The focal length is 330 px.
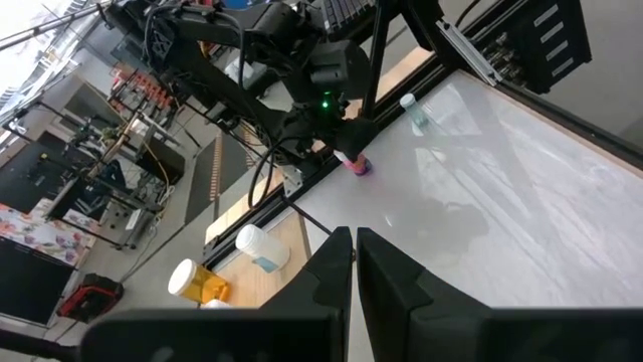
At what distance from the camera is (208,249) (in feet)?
2.75

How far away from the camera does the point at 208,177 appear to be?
3.49 m

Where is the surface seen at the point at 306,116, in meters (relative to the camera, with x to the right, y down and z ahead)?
(-0.026, -0.102, 0.488)

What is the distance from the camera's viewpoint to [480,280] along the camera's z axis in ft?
1.26

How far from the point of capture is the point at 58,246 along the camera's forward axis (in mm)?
3984

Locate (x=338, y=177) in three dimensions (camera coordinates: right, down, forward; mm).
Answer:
(28, -14, 677)

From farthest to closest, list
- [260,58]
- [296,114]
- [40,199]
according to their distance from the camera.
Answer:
1. [40,199]
2. [296,114]
3. [260,58]

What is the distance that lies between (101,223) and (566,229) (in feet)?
15.64

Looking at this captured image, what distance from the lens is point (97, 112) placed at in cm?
414.3

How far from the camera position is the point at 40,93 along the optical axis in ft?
12.54

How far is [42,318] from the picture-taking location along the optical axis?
11.387ft

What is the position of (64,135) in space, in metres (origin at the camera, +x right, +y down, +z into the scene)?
(-3.117, -0.586, 3.862)

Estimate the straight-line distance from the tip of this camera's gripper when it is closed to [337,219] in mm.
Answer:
499

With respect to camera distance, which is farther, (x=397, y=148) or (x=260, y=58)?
(x=397, y=148)

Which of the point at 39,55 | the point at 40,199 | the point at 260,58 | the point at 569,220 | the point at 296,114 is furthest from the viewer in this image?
the point at 39,55

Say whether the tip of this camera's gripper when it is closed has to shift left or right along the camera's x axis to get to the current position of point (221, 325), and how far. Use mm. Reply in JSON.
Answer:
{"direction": "left", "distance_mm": 21}

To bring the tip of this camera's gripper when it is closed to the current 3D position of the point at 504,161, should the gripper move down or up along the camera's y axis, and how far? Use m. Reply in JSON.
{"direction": "up", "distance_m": 0.051}

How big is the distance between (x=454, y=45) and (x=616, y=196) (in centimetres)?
34.8

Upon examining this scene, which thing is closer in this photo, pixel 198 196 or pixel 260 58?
pixel 260 58

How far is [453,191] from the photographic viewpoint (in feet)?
1.56

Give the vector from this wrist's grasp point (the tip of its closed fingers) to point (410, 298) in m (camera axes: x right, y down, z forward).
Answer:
(0.006, 0.003, -0.048)

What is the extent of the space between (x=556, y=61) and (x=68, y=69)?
5146mm

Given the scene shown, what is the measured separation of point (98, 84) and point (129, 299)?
113.80 inches

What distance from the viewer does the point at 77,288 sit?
3.10 metres

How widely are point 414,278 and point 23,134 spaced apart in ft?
16.21

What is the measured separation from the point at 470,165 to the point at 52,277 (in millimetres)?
4730

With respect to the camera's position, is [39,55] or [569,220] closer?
[569,220]
